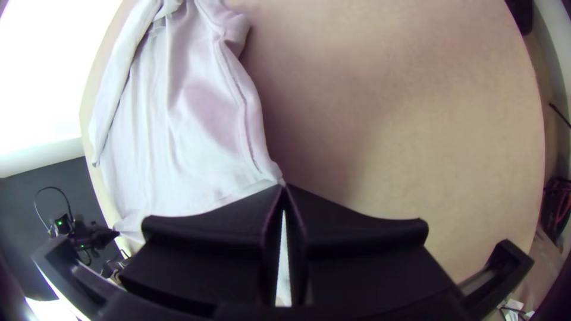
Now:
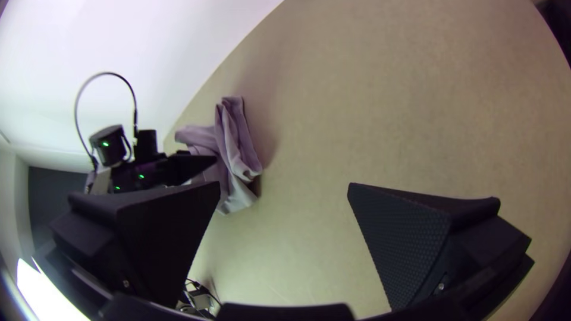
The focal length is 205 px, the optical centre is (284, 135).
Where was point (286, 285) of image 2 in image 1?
hidden
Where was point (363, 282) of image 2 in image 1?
hidden
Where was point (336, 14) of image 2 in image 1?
out of view
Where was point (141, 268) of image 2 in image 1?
on the gripper
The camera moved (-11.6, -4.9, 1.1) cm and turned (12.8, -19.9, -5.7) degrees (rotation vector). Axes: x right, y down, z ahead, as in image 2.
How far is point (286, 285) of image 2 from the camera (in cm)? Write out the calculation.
In image 1: hidden, so can't triangulate
Estimated depth ≈ 28.0 cm
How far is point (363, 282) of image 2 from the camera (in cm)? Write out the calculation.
In image 1: hidden, so can't triangulate
Estimated depth ≈ 19.4 cm
